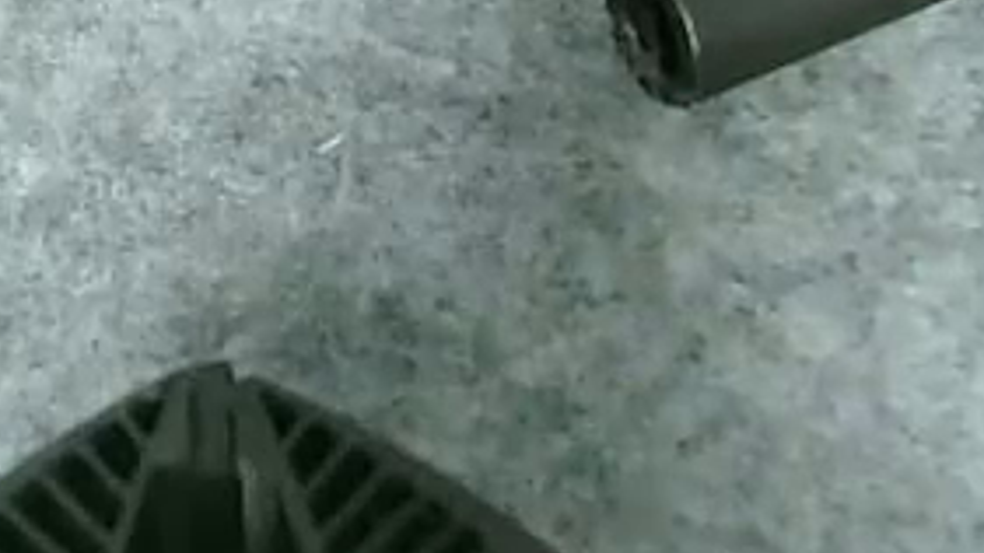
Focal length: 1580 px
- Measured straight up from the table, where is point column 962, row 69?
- Its height is 0.0 cm.
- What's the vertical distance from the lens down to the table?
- It's 16.3 cm up.
